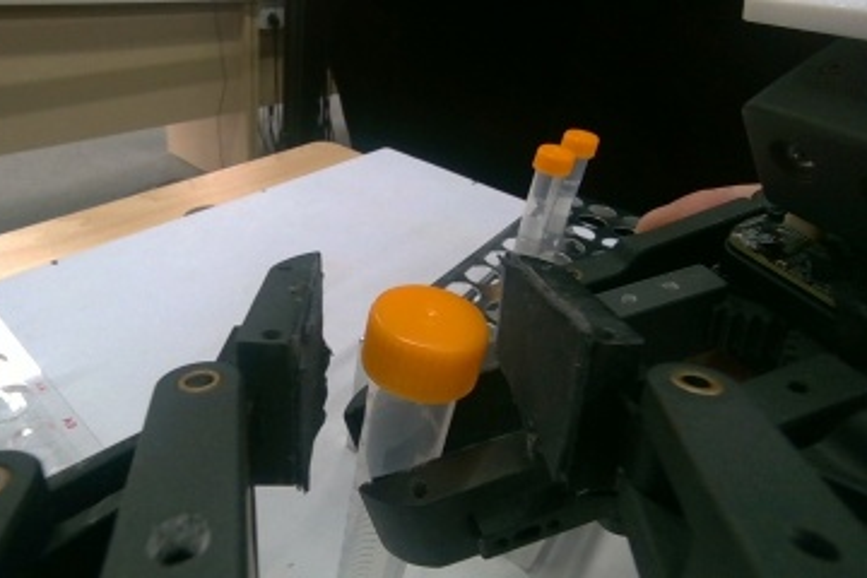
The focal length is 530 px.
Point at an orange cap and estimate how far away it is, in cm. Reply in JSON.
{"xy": [427, 333], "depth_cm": 8.7}
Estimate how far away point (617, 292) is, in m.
0.129
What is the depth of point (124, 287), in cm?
36.3
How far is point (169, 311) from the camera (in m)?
0.347
